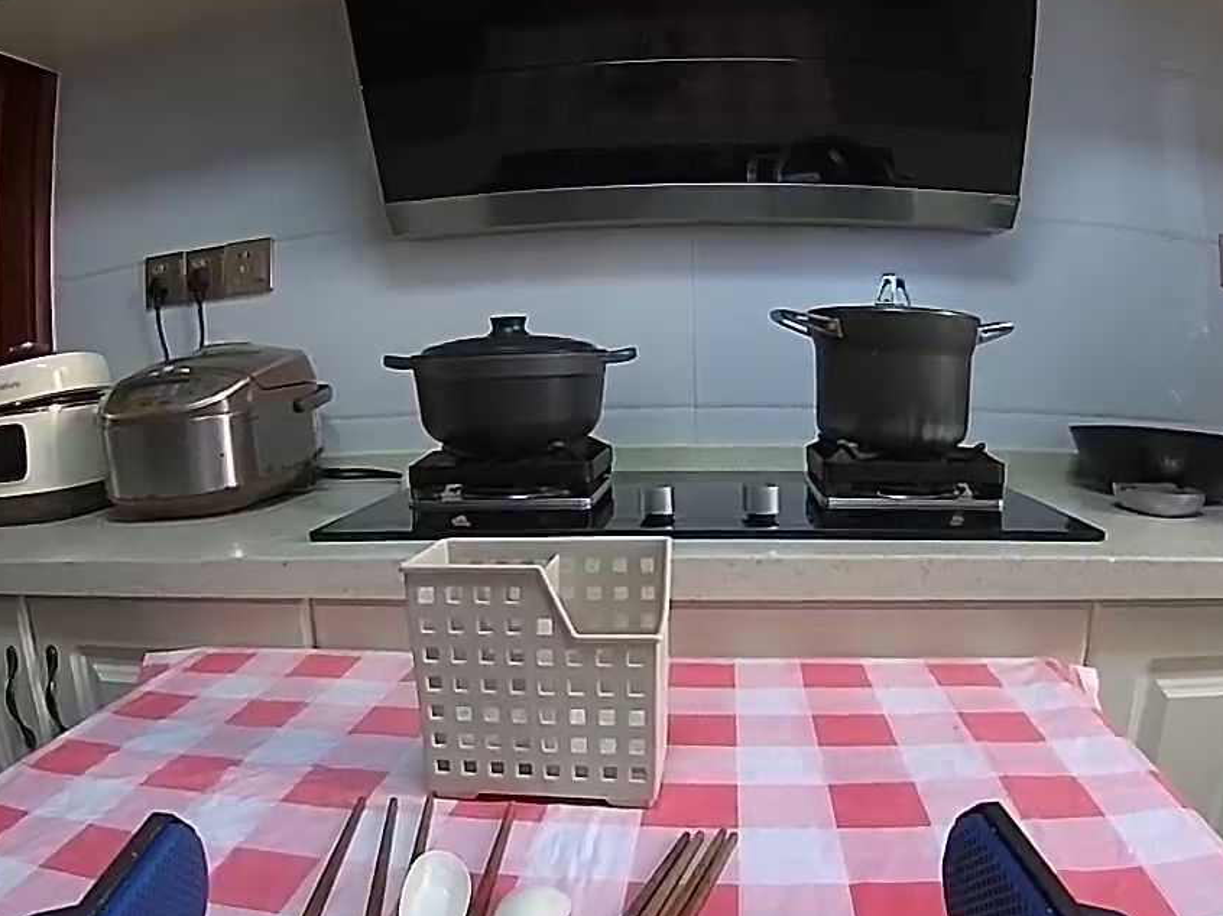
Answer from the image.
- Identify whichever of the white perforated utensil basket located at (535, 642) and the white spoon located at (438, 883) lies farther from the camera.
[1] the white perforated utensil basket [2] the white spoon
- 1
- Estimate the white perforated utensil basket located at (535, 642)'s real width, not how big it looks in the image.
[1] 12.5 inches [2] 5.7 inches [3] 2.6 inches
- 2
